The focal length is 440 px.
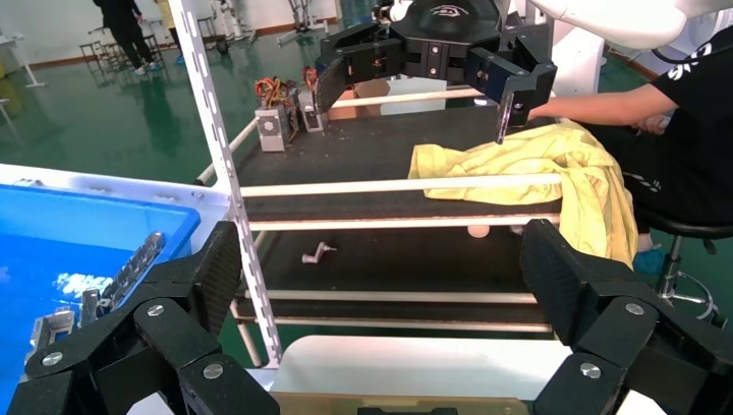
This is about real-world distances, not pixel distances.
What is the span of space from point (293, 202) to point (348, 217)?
180 millimetres

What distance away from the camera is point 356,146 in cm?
148.0

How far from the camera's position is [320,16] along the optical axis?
6314 mm

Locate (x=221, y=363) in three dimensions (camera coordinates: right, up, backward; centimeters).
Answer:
(-2.9, -3.1, -8.6)

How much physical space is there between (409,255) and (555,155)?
2.034ft

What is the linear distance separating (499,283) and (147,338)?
1.417 meters

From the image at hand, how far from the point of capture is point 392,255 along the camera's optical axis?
5.109 ft

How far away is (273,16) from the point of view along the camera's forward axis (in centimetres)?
630.5

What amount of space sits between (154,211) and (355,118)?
1277 millimetres

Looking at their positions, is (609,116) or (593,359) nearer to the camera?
(593,359)

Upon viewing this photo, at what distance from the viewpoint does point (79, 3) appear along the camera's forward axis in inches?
222.23

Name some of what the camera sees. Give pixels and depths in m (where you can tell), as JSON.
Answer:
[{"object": "seated person", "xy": [727, 115]}, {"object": "yellow cloth", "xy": [543, 161], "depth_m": 1.104}, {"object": "cart", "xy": [399, 150], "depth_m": 1.432}]

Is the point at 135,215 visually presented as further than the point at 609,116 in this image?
No

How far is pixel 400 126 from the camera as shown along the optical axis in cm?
160.4

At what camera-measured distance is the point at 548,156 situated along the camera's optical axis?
3.685 feet

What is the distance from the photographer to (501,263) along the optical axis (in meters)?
1.501

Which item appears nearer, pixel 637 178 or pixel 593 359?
pixel 593 359

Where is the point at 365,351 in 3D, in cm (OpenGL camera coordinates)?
(-0.1, -25.6, -78.5)
